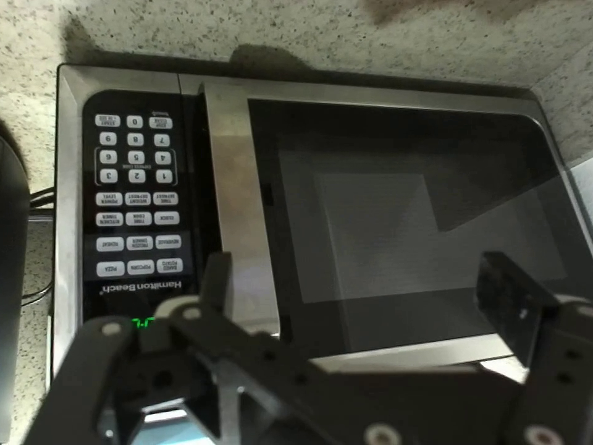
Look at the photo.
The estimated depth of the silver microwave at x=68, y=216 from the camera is 29.4 cm.
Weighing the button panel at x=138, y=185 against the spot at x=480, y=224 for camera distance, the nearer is the button panel at x=138, y=185.
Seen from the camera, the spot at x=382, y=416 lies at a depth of 7.3 cm.
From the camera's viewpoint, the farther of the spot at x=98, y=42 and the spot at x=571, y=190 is the spot at x=571, y=190.
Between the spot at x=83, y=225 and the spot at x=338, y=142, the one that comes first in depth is the spot at x=83, y=225.
